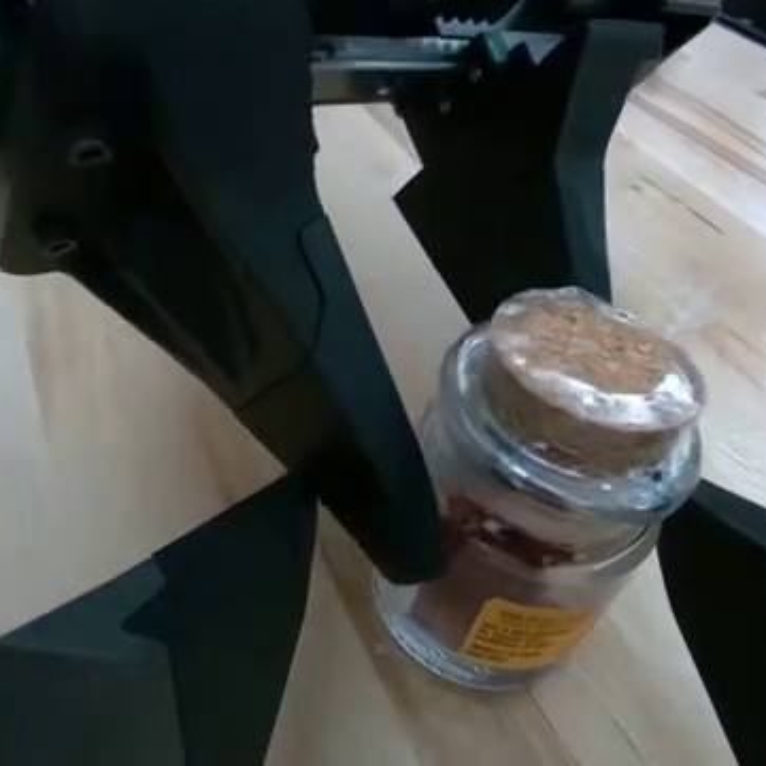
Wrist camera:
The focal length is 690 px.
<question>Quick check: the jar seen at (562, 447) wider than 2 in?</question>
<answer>no</answer>
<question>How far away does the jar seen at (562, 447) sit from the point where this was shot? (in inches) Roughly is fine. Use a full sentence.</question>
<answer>Relative to the camera, the jar seen at (562, 447) sits at a depth of 3 in.</answer>
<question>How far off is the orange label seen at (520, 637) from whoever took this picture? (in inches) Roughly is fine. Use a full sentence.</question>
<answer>The orange label seen at (520, 637) has a depth from the camera of 4 in.</answer>
